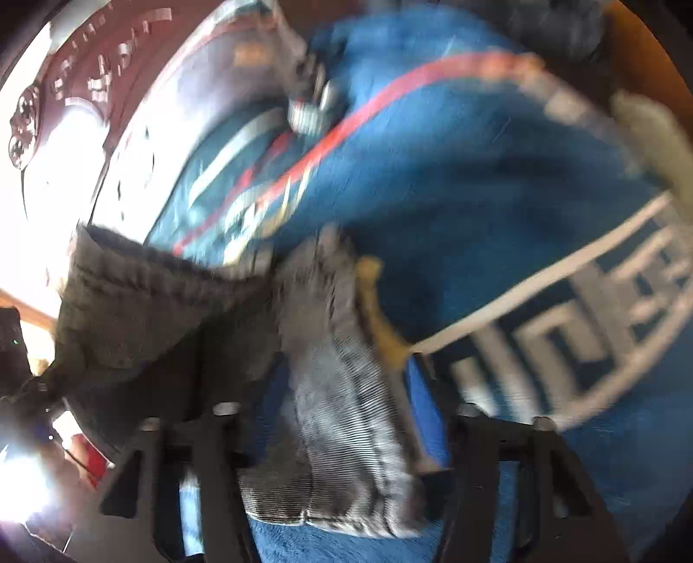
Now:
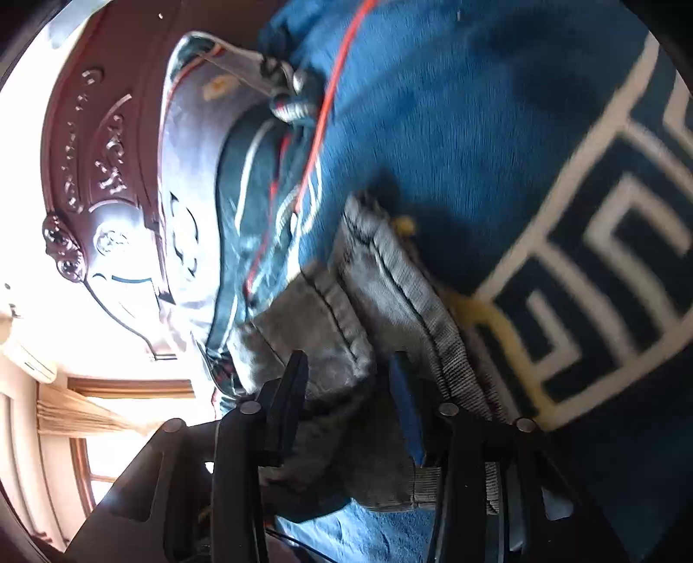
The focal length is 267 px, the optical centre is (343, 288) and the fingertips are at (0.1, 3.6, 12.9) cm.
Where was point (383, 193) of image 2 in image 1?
[359, 233]
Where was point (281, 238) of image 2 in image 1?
[230, 225]
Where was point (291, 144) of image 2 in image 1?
[288, 147]
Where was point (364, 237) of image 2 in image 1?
[327, 267]
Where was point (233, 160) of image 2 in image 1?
[226, 130]
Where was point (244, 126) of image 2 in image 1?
[254, 107]
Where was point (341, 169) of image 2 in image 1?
[328, 195]
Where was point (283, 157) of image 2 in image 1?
[275, 154]
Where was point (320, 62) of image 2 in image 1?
[356, 95]
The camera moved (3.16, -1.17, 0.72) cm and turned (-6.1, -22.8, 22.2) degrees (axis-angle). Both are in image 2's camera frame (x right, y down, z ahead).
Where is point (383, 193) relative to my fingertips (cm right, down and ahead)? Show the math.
Match in image 1: (359, 233)
Lens distortion: small
Without the rotation = (359, 233) rotated by (6.1, 22.8, -22.2) degrees = (442, 172)
Disparity in x = 442 - 383 = 59 px
Pixels from centre = 442 - 343 = 99 px
Depth = (focal length * move right - pixels from centre * move ahead) / disparity = (267 * 3.16 - 99 * 0.72) / 59 = (843.72 - 71.28) / 59 = 772.44 / 59 = 13.1 cm
Right of the camera: about 2.1 cm
Down from the camera: about -4.9 cm
From the fingertips = (right, down, depth) - fingertips = (2.1, -4.9, 13.1) - (0.1, 3.6, 12.9) = (2.0, -8.5, 0.2) cm
Between the fingers? no
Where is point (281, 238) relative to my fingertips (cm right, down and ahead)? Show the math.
Match in image 1: (230, 225)
Lens distortion: too large to triangulate
Depth by eye: about 28.8 cm
Right of the camera: about -6.9 cm
Down from the camera: about -5.6 cm
From the fingertips = (right, down, depth) - fingertips = (-6.9, -5.6, 28.8) - (0.1, 3.6, 12.9) = (-7.0, -9.2, 15.9) cm
Between the fingers? no
